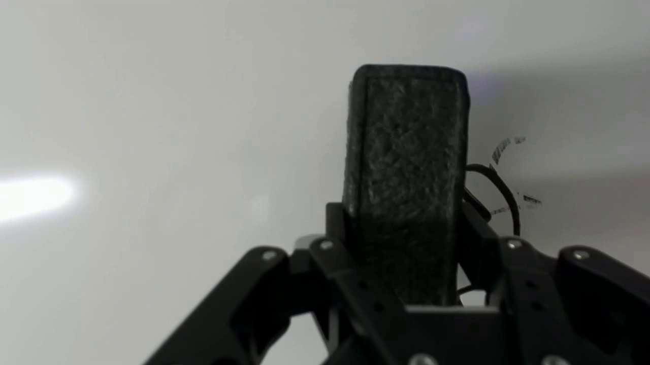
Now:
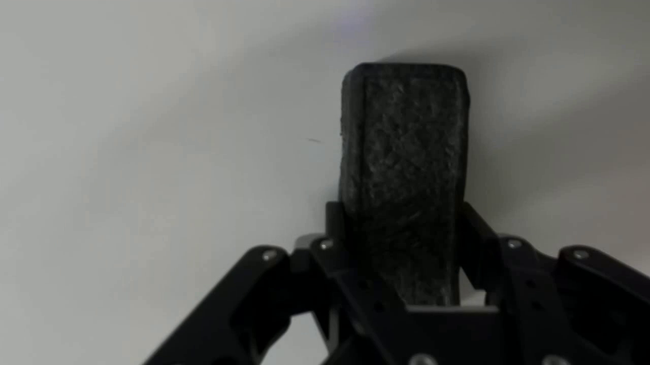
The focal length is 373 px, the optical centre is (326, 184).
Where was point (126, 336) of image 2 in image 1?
hidden
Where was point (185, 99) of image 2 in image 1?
hidden
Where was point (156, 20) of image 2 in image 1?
hidden
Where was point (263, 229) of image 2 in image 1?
hidden
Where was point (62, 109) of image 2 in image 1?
hidden
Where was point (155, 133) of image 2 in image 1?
hidden
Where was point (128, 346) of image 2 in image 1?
hidden
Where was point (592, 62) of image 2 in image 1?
out of view
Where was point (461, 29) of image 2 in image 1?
out of view
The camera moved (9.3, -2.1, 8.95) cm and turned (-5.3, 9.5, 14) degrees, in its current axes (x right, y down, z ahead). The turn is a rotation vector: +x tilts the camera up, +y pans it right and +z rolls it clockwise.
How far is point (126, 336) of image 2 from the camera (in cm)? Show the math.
Same point in image 1: hidden, so can't triangulate
Depth ≈ 18.4 cm
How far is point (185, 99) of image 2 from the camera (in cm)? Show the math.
Same point in image 1: hidden, so can't triangulate
Depth ≈ 16.2 cm
